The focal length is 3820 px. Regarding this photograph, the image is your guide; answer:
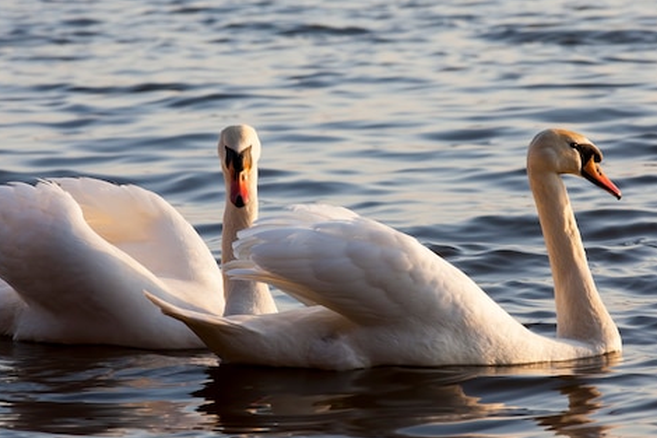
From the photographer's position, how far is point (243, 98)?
31572 mm

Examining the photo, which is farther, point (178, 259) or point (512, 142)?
point (512, 142)

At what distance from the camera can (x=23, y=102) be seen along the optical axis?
3170 centimetres

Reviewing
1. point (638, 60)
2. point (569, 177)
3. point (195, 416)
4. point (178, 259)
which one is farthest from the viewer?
point (638, 60)

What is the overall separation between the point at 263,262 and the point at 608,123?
1228 cm

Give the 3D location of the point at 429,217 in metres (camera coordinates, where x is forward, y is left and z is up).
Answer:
(23.39, -0.62, 0.01)

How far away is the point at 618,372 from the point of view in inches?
675

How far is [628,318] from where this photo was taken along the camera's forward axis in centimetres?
1913

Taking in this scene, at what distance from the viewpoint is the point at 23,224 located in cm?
1856

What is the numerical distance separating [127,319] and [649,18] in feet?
63.0

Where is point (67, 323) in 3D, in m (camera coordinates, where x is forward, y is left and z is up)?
(19.07, 1.30, -0.52)

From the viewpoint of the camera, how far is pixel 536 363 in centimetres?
1743

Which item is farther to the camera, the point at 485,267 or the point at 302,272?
the point at 485,267

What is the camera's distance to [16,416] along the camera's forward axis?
1627cm

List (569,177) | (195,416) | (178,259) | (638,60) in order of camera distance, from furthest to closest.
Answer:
(638,60), (569,177), (178,259), (195,416)

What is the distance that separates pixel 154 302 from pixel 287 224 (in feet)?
2.43

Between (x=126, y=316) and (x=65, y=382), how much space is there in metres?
1.03

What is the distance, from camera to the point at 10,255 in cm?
1858

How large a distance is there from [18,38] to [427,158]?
1189 cm

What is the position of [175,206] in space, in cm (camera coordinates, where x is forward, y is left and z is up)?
(2486, 100, 8)

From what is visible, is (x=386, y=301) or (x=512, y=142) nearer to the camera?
(x=386, y=301)

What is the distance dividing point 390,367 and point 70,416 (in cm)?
170

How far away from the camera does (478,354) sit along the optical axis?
56.2ft
